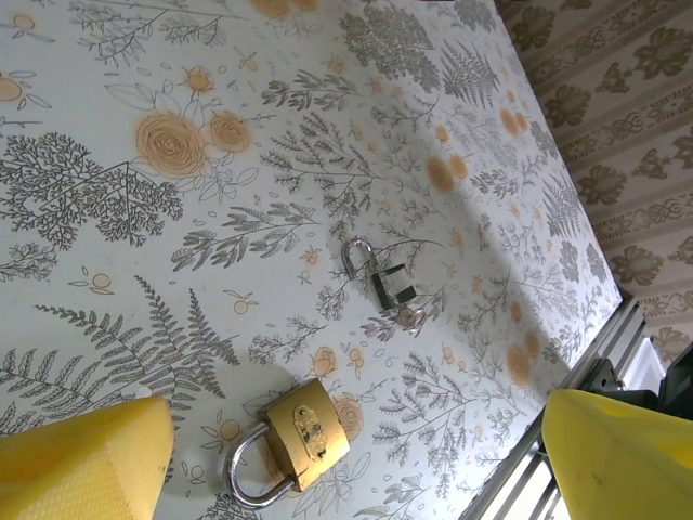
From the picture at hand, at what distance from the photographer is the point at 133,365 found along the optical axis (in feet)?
0.67

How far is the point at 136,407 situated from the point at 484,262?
1.274ft

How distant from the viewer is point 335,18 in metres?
0.38

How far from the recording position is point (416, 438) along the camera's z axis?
0.995 feet

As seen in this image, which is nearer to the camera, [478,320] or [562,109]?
[478,320]

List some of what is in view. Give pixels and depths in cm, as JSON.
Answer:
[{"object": "brass padlock", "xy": [301, 432], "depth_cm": 22.9}, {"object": "key", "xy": [410, 316], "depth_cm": 33.3}]

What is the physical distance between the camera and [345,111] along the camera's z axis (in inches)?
14.06

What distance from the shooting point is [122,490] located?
75 mm

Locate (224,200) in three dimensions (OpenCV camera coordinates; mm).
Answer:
(-77, -37, 260)

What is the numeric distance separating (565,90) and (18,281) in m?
0.76

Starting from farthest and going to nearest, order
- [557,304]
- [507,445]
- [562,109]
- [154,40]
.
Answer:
[562,109] > [557,304] > [507,445] > [154,40]

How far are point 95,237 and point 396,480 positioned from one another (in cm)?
23.6

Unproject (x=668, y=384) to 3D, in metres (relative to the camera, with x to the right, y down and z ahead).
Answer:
(0.293, 0.113, 0.384)

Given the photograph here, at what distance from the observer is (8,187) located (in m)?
0.19

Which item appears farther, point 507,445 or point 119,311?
point 507,445

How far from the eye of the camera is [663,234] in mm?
637

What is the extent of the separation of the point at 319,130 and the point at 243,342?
178 mm

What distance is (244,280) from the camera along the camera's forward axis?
0.25 meters
